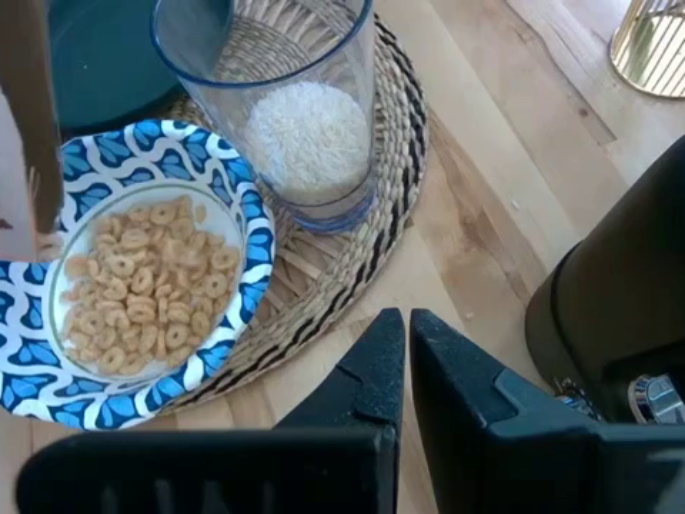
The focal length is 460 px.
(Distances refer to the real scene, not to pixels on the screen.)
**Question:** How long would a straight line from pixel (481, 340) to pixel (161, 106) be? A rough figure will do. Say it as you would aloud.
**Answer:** Twenty-seven centimetres.

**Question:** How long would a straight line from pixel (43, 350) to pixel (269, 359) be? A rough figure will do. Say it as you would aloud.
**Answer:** Thirteen centimetres.

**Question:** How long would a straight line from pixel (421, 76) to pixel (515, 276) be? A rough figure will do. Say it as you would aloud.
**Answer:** Sixteen centimetres.

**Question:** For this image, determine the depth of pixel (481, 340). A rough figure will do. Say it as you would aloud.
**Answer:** Twenty-six centimetres.

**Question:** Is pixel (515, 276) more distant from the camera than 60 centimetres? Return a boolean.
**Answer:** False

